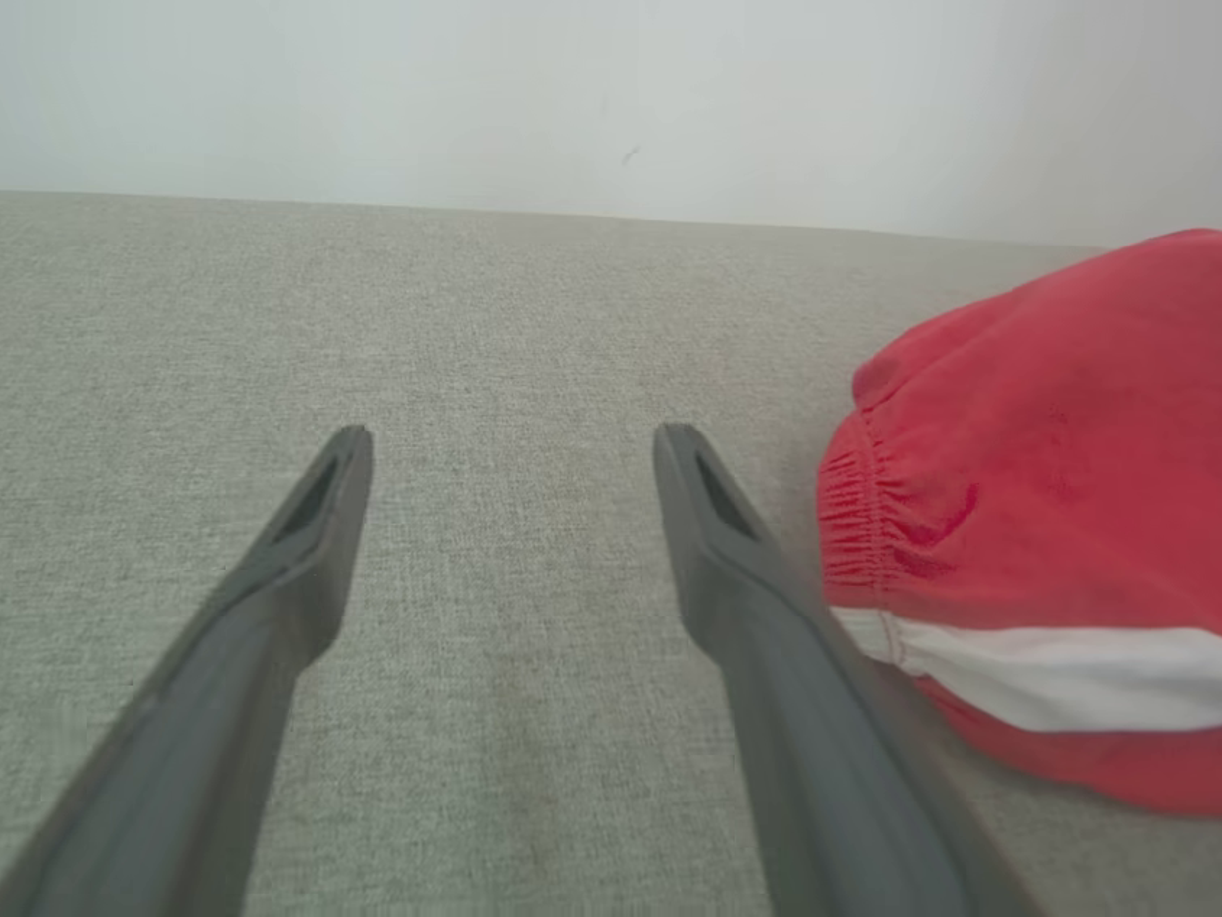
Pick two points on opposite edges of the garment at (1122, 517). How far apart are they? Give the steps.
Physical size ≈ 13.7 cm
Edges: (1122, 249), (1122, 799)
Size in pixels = 799 - 249 = 550 px
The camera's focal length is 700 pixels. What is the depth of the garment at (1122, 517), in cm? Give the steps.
Distance from the camera = focal length × physical size / size in pixels = 700 × 13.7 / 550 = 17.4 cm
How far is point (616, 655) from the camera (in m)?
0.179
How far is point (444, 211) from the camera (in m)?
0.404
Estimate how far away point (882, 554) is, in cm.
17.1
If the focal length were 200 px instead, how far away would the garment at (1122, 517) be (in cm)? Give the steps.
Distance from the camera = focal length × physical size / size in pixels = 200 × 13.7 / 550 = 5.0 cm
